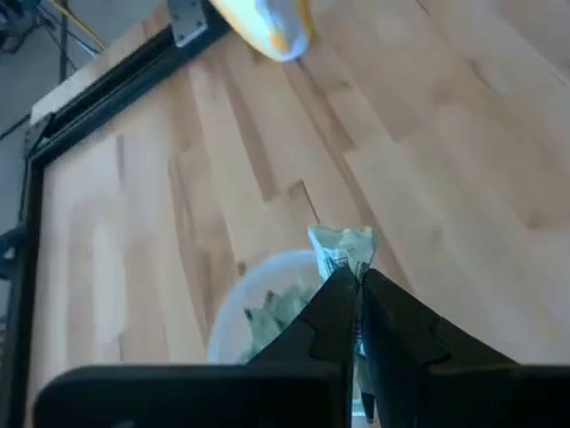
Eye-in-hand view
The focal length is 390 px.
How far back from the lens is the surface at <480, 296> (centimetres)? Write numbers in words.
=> twenty-four centimetres
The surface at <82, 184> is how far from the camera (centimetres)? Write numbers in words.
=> fifty-three centimetres
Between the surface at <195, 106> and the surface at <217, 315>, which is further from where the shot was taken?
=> the surface at <195, 106>
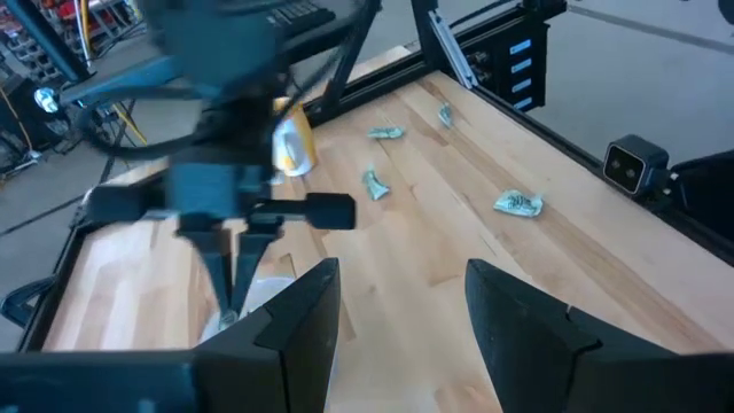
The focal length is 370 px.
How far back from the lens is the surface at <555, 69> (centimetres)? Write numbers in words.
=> two hundred five centimetres
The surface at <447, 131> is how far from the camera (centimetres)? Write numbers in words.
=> fifty-six centimetres
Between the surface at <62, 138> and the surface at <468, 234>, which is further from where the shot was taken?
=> the surface at <62, 138>
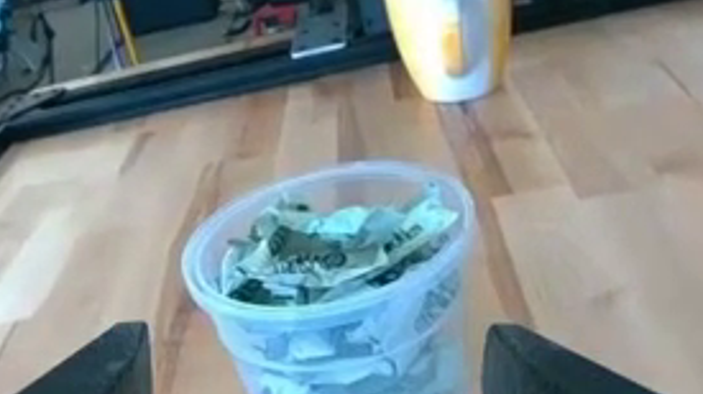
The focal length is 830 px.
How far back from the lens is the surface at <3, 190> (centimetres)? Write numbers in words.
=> forty-nine centimetres
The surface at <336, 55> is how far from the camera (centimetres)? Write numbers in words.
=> fifty-five centimetres
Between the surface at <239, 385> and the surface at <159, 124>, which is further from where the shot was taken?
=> the surface at <159, 124>
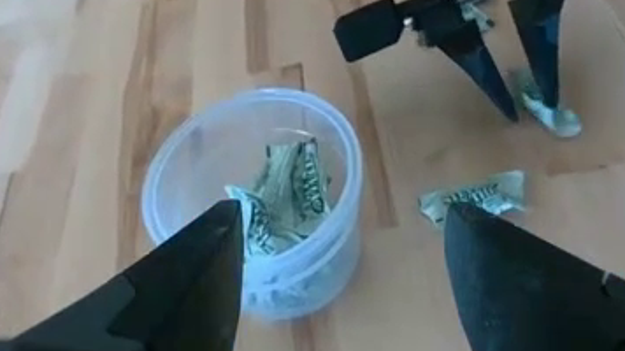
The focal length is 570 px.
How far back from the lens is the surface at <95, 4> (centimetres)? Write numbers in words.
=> fifty-four centimetres
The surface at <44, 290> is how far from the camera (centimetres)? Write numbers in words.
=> thirty-six centimetres
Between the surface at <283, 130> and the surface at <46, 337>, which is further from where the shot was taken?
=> the surface at <283, 130>
